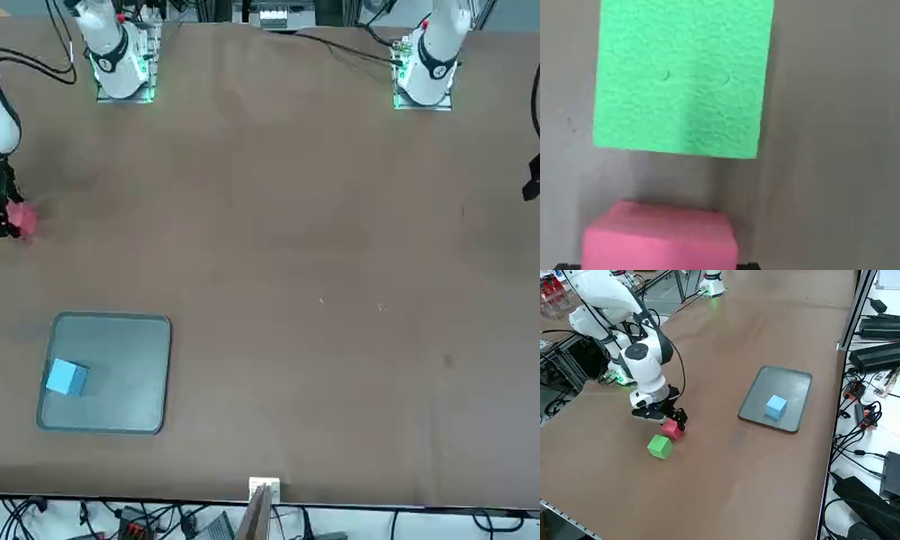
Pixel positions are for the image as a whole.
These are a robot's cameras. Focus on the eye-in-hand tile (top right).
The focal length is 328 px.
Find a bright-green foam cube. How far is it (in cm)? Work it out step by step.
Location: (683, 70)
Edges: (598, 59), (765, 73)
Apparent size = √((765 - 598)² + (73 - 59)²) = 168 px
Actual size ≈ 5.9 cm
Depth = focal length × actual size / apparent size = 328 × 5.9 / 168 = 11.5 cm
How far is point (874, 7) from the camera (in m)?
0.167
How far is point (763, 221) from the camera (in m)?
0.180
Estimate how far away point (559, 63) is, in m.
0.175
